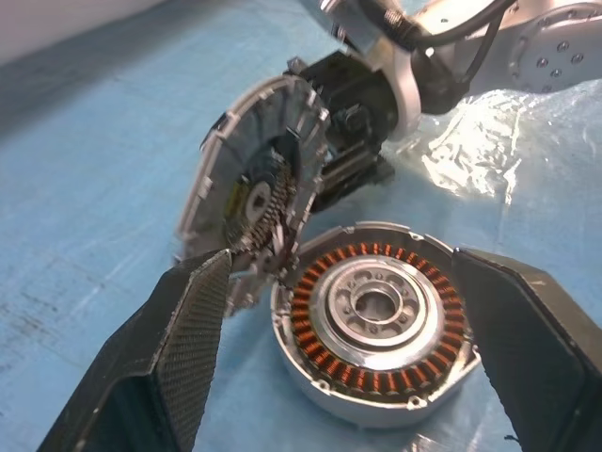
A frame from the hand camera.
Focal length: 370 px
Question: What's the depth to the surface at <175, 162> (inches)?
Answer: 12

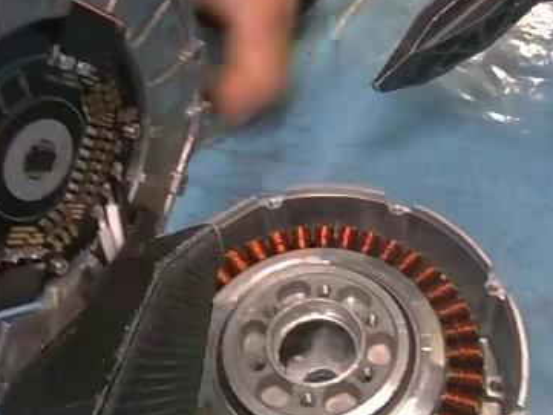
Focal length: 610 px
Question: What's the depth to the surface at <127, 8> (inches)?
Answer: 5

